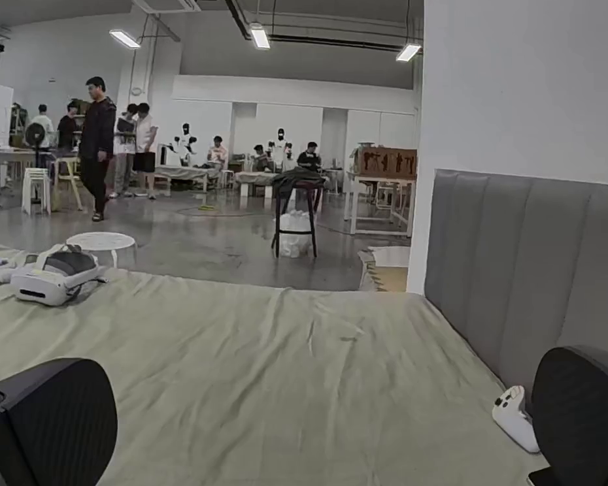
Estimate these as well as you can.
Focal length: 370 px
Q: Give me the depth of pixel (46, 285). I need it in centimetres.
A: Approximately 75.0 centimetres.
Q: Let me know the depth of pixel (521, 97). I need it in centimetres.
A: Approximately 65.9 centimetres.
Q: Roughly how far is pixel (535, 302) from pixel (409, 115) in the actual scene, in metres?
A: Approximately 7.300 metres.
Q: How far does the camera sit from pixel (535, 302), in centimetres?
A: Approximately 52.4 centimetres.
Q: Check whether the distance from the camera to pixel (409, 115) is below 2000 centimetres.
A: Yes.
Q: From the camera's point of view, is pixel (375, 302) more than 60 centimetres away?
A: Yes.
